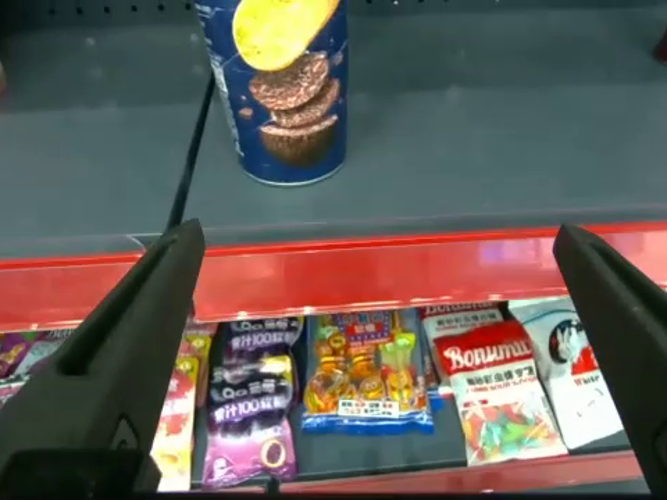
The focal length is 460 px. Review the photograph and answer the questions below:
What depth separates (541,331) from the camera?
60.1 centimetres

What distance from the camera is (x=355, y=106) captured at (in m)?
0.32

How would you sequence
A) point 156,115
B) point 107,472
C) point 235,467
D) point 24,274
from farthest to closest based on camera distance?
point 235,467
point 156,115
point 24,274
point 107,472

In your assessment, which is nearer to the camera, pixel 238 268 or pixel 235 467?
pixel 238 268

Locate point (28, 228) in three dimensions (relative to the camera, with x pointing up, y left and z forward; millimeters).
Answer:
(11, 160, 243)

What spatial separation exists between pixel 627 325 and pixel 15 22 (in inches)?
20.84

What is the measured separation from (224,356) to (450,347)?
0.31 metres

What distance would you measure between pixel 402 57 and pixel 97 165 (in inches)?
9.60

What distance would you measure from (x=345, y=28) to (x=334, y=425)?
0.46 m

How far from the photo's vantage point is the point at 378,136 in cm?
29.6

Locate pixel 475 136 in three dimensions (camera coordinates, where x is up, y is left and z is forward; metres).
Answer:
(0.073, -0.092, 0.294)

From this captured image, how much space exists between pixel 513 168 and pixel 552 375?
0.41 metres

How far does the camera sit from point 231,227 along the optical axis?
0.790ft

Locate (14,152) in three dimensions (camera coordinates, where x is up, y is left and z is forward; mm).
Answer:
(62, 200, 293)

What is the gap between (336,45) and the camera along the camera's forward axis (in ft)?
0.72

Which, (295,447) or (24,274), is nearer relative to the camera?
(24,274)

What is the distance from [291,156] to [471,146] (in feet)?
0.38

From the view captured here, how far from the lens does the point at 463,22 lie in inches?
16.59

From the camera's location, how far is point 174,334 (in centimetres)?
10.7

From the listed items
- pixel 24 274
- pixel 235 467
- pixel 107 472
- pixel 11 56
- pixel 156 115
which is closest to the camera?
pixel 107 472

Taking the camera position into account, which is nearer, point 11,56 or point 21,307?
point 21,307

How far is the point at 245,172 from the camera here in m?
0.27

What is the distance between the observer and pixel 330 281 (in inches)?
9.45
